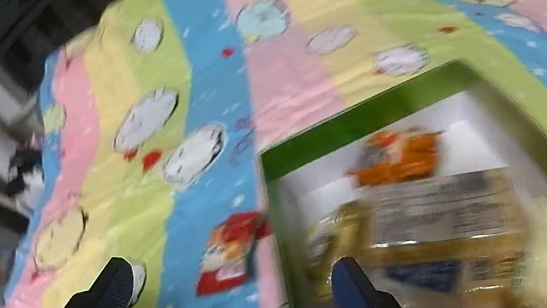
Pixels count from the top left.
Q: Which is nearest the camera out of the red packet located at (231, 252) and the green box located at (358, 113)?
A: The green box is closest.
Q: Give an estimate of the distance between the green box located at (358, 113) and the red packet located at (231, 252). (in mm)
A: Roughly 161 mm.
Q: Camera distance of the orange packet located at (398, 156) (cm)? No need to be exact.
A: The camera is 20 cm from the orange packet located at (398, 156).
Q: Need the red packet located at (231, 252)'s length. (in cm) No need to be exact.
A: Around 8 cm, longest side.
